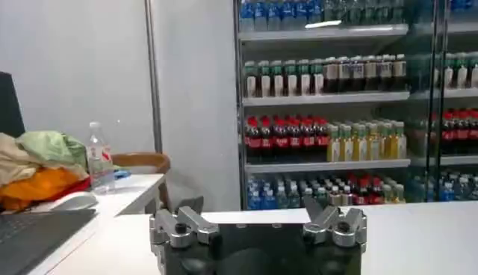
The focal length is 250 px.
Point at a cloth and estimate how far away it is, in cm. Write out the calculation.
Pixel: (50, 181)
Edges: (32, 176), (43, 199)
Apparent span = √((43 − 32)² + (199 − 176)²) = 25 px
Physical span ≈ 7.6 cm
Distance from the camera = focal length × physical span / apparent span = 250 × 7.6 / 25 = 76.0 cm
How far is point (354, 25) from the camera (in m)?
1.307
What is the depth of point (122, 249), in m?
0.456
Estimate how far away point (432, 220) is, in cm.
51.3
